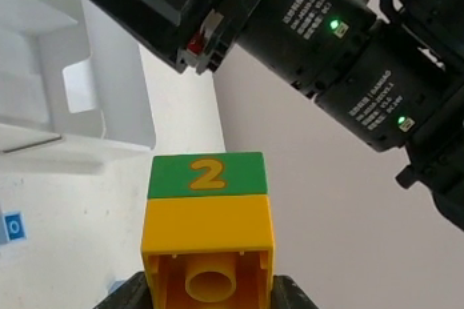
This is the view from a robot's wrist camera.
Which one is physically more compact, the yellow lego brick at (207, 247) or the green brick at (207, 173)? The green brick
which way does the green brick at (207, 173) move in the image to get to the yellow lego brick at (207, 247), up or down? Down
